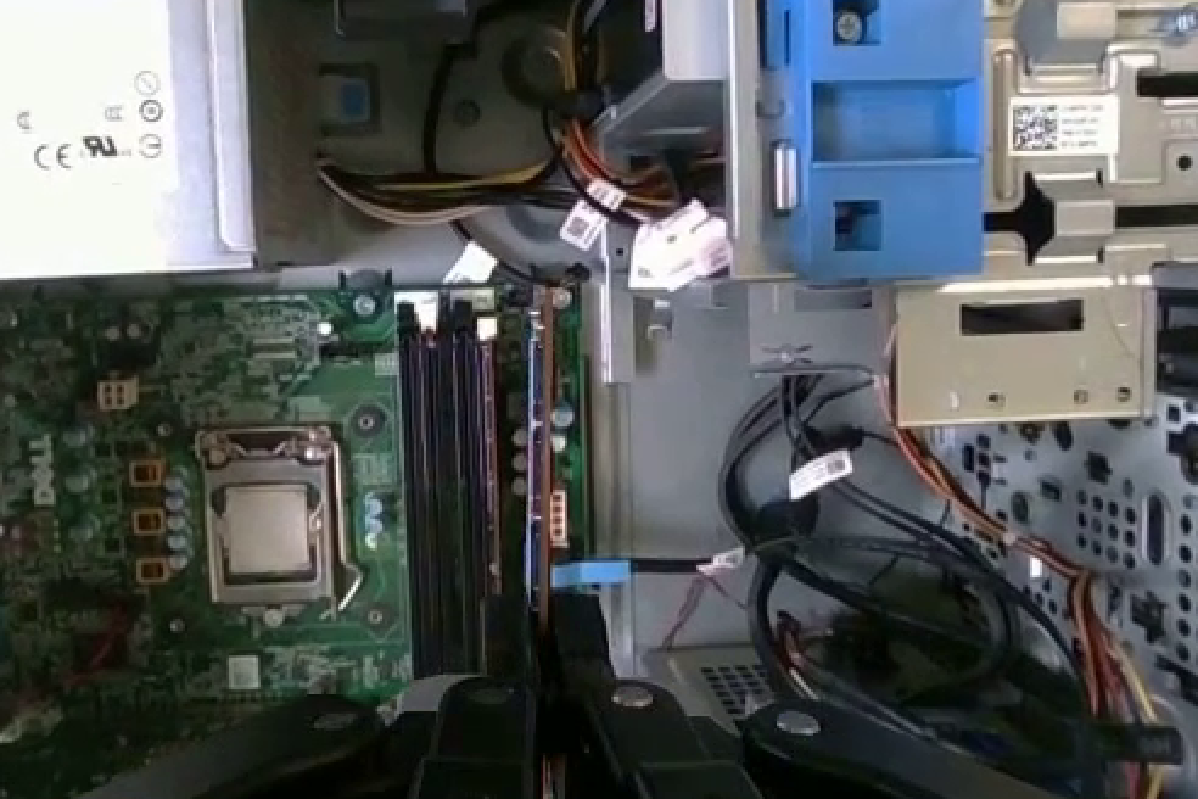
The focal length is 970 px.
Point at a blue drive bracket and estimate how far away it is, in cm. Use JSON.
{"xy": [877, 18], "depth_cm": 20.2}
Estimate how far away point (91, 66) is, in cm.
20.8
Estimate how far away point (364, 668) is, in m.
0.367
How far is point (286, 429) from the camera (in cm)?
35.6
